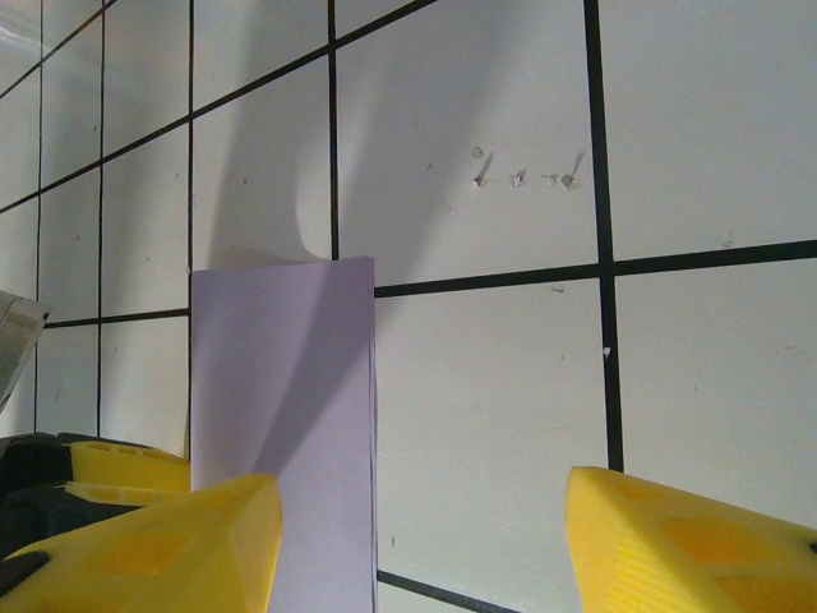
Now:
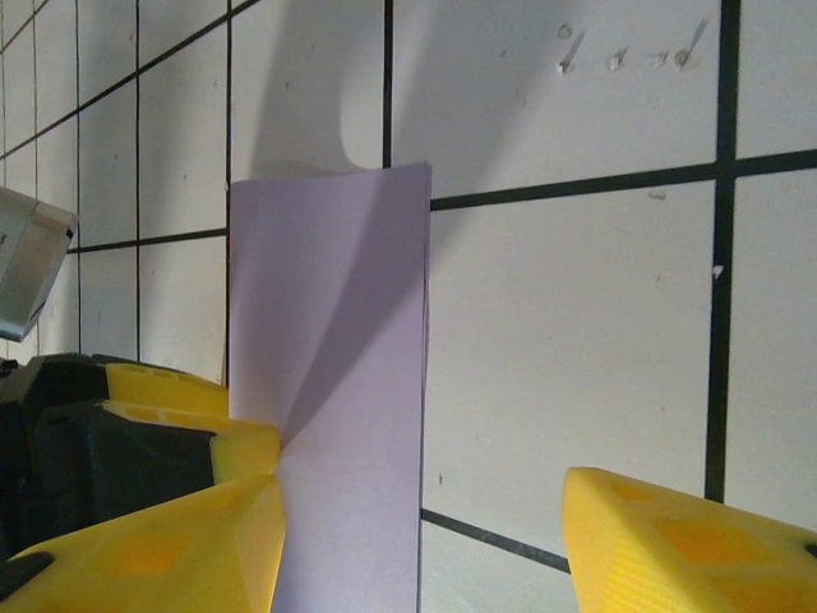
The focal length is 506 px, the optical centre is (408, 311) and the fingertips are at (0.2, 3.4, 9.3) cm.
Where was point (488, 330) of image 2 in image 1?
[427, 403]
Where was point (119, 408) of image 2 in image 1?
[81, 489]
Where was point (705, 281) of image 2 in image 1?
[598, 360]
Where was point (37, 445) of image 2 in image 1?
[1, 530]
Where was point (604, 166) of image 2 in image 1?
[513, 263]
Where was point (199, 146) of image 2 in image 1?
[162, 231]
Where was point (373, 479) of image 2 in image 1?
[329, 545]
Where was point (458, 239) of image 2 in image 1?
[398, 323]
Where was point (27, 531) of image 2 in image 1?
out of view
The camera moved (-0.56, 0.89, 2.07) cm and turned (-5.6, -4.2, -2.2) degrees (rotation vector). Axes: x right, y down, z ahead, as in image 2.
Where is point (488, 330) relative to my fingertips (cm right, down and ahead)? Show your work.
Same point in image 1: (427, 403)
Lens distortion: small
Without the rotation = (427, 403) rotated by (5.6, 4.2, 2.2) degrees = (461, 354)
Disparity in x = 461 - 488 = -27 px
Pixels from centre = 461 - 408 = 53 px
Depth = (focal length * move right - pixels from centre * move ahead) / disparity = (506 * (-0.56) - 53 * 2.07) / (-27) = (-283.36 - 109.71) / (-27) = -393.07 / (-27) = 14.6 cm
Right of the camera = (x - centre x) * depth / focal length = (488 - 408) * 14.6 / 506 = 2.3 cm
Down from the camera = (y - centre y) * depth / focal length = (330 - 311) * 14.6 / 506 = 0.5 cm
Offset = (right, down, depth) - fingertips = (2.3, 0.5, 14.6) - (0.2, 3.4, 9.3) = (2.1, -2.9, 5.3) cm
Between the fingers? no
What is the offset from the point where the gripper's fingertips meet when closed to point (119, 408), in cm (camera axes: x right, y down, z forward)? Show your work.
Same point in image 1: (81, 489)
Lens distortion: small, but the parallax is too slight for a reliable depth
Depth ≈ 16.1 cm
Right of the camera = (x - centre x) * depth / focal length = (119 - 408) * 16.1 / 506 = -9.2 cm
Down from the camera = (y - centre y) * depth / focal length = (408 - 311) * 16.1 / 506 = 3.1 cm
Offset = (right, down, depth) - fingertips = (-9.2, 3.1, 16.1) - (0.2, 3.4, 9.3) = (-9.4, -0.3, 6.8) cm
Between the fingers? no
